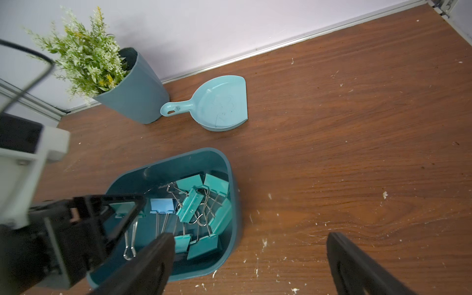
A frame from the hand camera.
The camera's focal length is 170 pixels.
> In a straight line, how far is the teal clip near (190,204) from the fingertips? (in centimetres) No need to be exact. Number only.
22
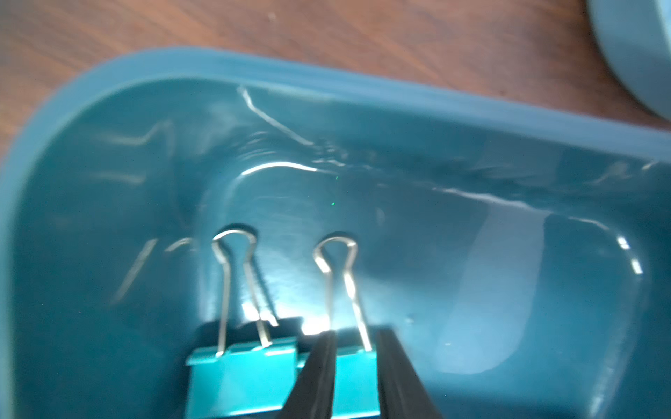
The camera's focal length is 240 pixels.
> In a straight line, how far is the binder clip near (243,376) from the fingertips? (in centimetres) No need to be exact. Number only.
6
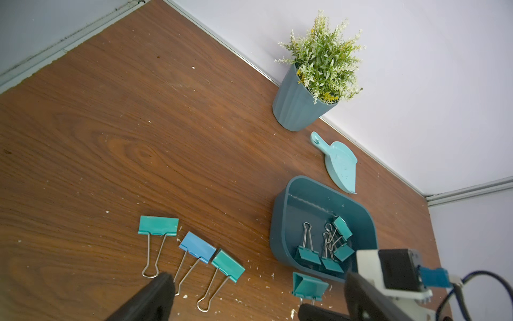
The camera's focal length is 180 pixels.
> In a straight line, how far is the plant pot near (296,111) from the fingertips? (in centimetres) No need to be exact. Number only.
39
